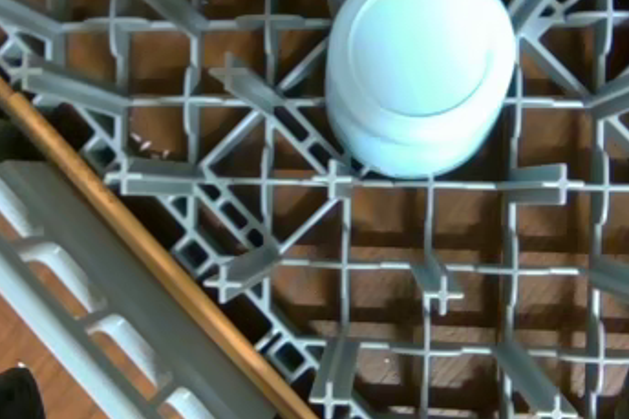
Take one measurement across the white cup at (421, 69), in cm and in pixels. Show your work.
True size ≈ 5.6 cm
Edges: (328, 69), (512, 69)
Size in pixels = 512 - 328 = 184 px
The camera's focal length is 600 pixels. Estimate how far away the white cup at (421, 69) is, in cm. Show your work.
Distance = focal length * true size / size in pixels = 600 * 5.6 / 184 = 18.3 cm
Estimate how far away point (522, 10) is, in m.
0.233
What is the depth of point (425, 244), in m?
0.273
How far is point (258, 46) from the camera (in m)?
0.287
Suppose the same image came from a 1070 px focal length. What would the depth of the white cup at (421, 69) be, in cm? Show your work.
Distance = focal length * true size / size in pixels = 1070 * 5.6 / 184 = 32.6 cm
